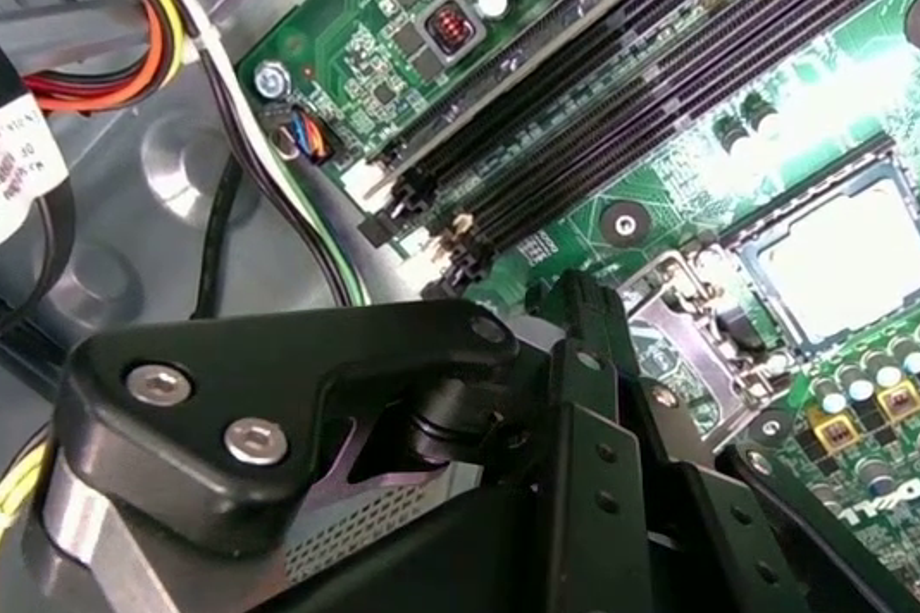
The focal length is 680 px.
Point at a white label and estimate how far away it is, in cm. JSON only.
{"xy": [21, 155], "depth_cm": 9.2}
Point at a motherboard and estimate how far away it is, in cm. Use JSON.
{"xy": [810, 150], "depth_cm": 15.4}
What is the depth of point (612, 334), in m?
0.140
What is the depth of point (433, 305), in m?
0.113
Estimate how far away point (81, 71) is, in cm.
12.9
